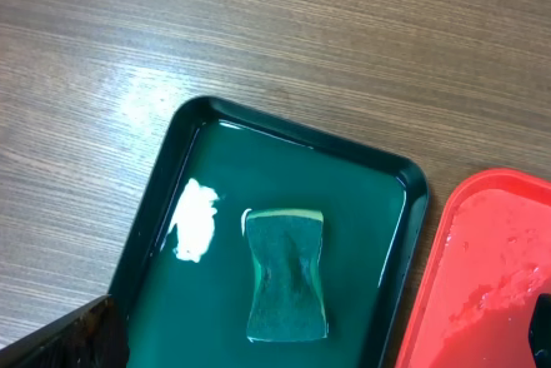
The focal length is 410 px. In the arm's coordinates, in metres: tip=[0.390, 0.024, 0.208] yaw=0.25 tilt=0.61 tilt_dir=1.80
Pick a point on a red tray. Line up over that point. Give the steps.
Red tray: pixel (532, 239)
Spot straight below the gripper: (322, 261)
Error right in the image ~ 0.165 m
Error up in the image ~ 0.018 m
Image right, in the arm's axes = (cos(yaw), sin(yaw)) = (cos(0.25), sin(0.25)) = (0.969, 0.247)
Image up, in the arm's axes = (-sin(yaw), cos(yaw)) = (-0.247, 0.969)
Move = error right * image right + error up * image up = 0.165 * (0.969, 0.247) + 0.018 * (-0.247, 0.969) = (0.155, 0.058) m
New position = tip + move = (0.390, 0.024) + (0.155, 0.058) = (0.545, 0.082) m
Length of the move = sqrt(0.155**2 + 0.058**2) = 0.165 m
Lined up before the move (within 0.02 m)? 0.165 >= 0.02, so no
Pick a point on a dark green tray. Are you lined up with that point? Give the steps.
Dark green tray: pixel (260, 162)
Spot straight below the gripper: (322, 261)
Error right in the image ~ -0.050 m
Error up in the image ~ 0.076 m
Image right, in the arm's axes = (cos(yaw), sin(yaw)) = (cos(0.25), sin(0.25)) = (0.969, 0.247)
Image up, in the arm's axes = (-sin(yaw), cos(yaw)) = (-0.247, 0.969)
Move = error right * image right + error up * image up = -0.050 * (0.969, 0.247) + 0.076 * (-0.247, 0.969) = (-0.067, 0.061) m
New position = tip + move = (0.390, 0.024) + (-0.067, 0.061) = (0.323, 0.085) m
Length of the move = sqrt((-0.067)**2 + 0.061**2) = 0.091 m
Lined up (within 0.02 m)? 0.091 >= 0.02, so no
